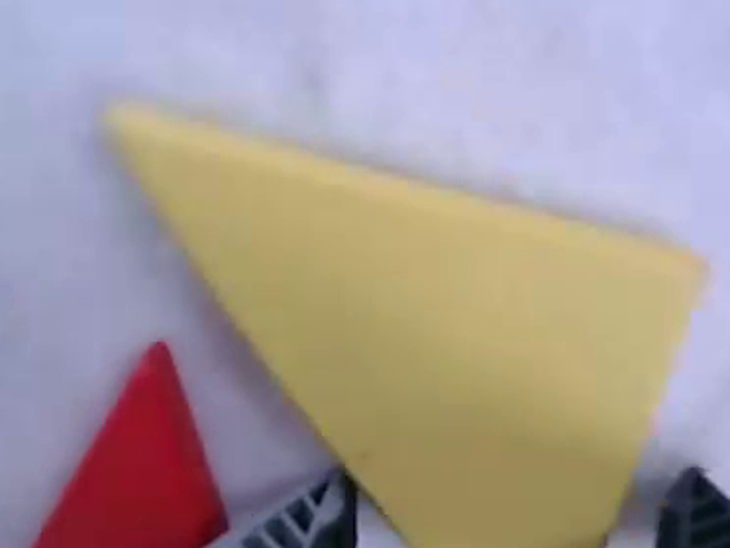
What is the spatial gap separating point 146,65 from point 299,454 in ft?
0.166

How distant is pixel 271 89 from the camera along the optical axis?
9.9 centimetres

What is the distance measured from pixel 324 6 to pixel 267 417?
50mm

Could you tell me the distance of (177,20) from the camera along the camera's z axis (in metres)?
0.097

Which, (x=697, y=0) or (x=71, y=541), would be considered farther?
(x=71, y=541)

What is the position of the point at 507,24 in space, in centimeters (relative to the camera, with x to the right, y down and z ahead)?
(1.5, -2.6, 9.5)

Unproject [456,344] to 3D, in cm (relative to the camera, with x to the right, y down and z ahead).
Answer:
(1.1, 0.8, 10.6)

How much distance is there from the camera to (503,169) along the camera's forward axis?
100 mm

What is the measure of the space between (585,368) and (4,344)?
0.234 ft

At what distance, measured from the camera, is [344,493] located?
11.1 cm

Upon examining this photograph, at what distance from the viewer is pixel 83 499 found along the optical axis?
0.112 m

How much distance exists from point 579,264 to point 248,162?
0.039 meters

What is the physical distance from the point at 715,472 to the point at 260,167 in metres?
0.069

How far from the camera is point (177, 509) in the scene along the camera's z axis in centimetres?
11.2

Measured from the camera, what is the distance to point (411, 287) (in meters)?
0.103

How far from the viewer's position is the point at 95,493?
0.112 metres

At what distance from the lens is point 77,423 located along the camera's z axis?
11.5 centimetres

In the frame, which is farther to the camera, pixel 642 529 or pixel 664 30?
pixel 642 529

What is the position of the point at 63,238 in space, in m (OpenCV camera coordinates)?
(-0.035, -0.004, 0.106)

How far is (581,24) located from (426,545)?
6.7 centimetres
